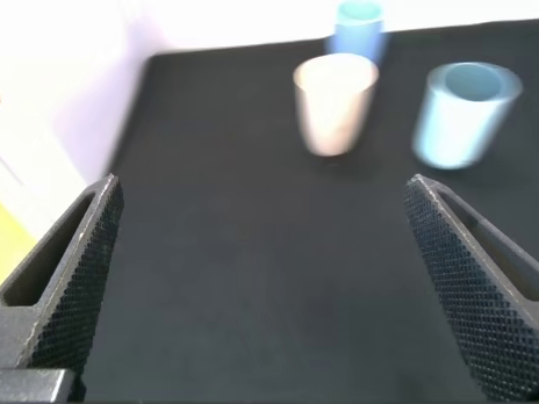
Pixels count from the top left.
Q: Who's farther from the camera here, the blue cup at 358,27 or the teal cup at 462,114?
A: Farther: the blue cup
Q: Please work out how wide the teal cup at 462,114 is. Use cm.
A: roughly 7.9 cm
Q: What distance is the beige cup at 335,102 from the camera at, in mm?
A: Roughly 407 mm.
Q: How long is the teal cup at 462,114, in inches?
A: 4.6 in end to end.
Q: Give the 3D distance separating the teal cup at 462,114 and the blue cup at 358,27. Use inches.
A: It comes to 7.4 in.
